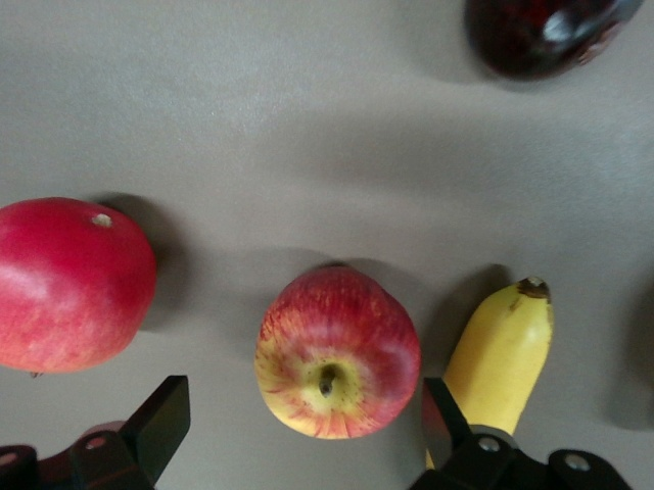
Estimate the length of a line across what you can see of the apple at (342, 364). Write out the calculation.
Physical size ≈ 7.0 cm
Edge pixels: (277, 299), (394, 417)
Apparent size = √((394 − 277)² + (417 − 299)²) = 166 px
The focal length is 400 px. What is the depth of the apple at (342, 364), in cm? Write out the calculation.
Depth = focal length × physical size / apparent size = 400 × 7.0 / 166 = 16.9 cm
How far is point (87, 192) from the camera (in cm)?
20.6
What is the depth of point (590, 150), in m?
0.187
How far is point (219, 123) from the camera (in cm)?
19.3
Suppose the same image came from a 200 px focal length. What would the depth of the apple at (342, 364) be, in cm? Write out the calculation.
Depth = focal length × physical size / apparent size = 200 × 7.0 / 166 = 8.4 cm
